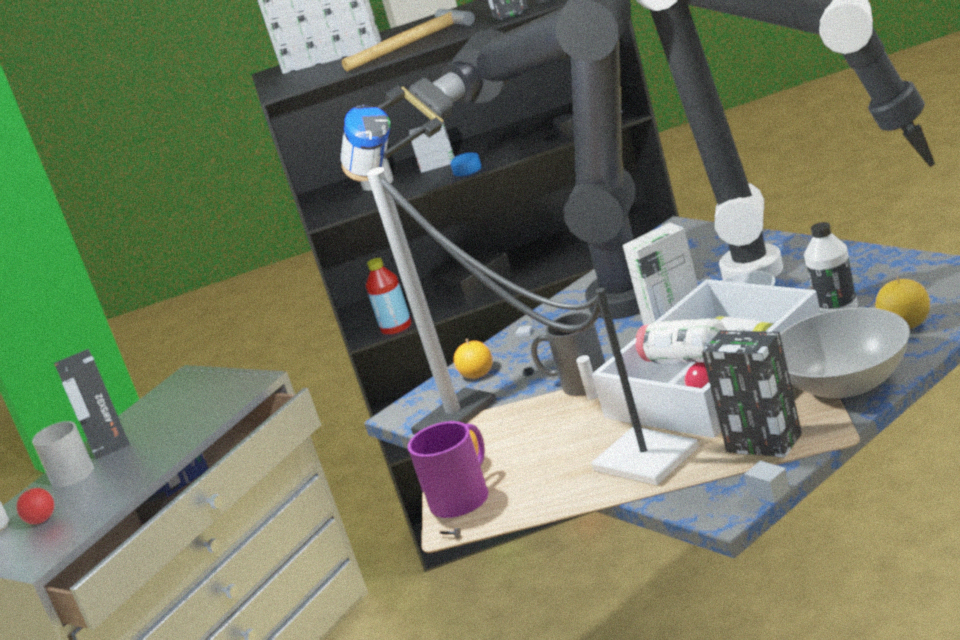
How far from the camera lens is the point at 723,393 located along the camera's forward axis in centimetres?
217.6

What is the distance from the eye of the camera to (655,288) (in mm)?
2533

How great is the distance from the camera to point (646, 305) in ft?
8.370

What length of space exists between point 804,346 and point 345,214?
3.978ft

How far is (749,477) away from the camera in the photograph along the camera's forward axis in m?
2.103

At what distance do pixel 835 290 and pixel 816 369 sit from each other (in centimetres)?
18.1

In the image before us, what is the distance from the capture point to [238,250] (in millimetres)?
5557

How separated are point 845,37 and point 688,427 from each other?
0.646 metres

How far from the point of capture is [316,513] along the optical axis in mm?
3423

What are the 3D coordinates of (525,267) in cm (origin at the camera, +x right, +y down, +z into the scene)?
(9.8, -11.4, 350.8)

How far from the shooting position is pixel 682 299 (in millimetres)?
2563

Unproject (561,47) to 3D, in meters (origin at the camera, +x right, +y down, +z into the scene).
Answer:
(0.129, -0.433, 2.574)

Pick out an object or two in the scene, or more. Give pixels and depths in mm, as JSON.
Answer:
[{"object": "bowl", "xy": [844, 350], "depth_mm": 2356}, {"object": "bottle", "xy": [829, 270], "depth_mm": 2458}]

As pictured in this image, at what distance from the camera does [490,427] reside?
8.125 feet

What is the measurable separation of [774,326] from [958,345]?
260mm

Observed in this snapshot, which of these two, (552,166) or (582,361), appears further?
(552,166)
